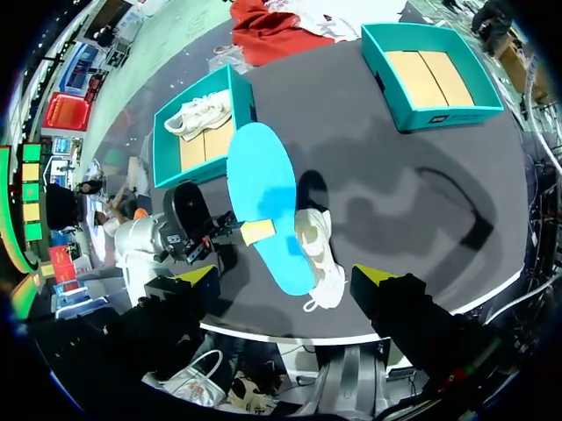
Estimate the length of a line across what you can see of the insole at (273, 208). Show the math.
Actual size ≈ 7.9 cm
Endpoints: (236, 216), (295, 205)
Apparent size = √((295 − 236)² + (216 − 205)²) = 60 px
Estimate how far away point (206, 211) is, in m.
0.270
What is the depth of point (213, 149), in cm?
59.8
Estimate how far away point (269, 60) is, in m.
1.330
